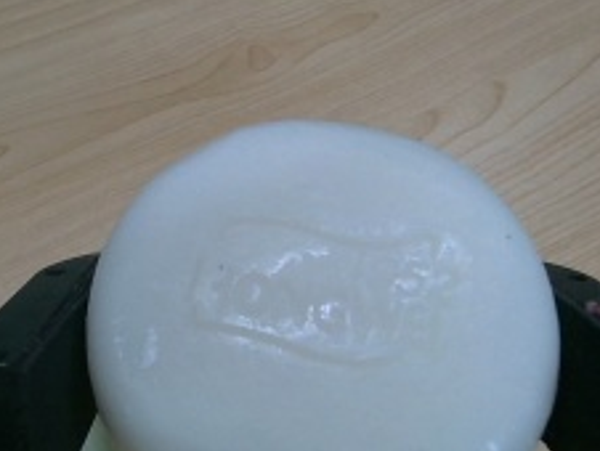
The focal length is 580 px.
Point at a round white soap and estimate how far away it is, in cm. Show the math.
Position in the image: (325, 324)
Edge pixels: (88, 347), (556, 347)
Size in pixels = 556 - 88 = 468 px
True size ≈ 6.0 cm
Depth = focal length · true size / size in pixels = 580 · 6.0 / 468 = 7.4 cm
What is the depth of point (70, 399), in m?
0.08
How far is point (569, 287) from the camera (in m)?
0.08
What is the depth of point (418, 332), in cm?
7.1
